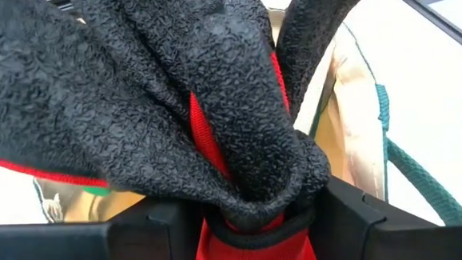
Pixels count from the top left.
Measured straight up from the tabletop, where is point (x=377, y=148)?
13.8 cm
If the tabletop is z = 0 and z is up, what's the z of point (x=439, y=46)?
0.0 cm
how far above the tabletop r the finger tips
13.7 cm
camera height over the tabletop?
23.9 cm
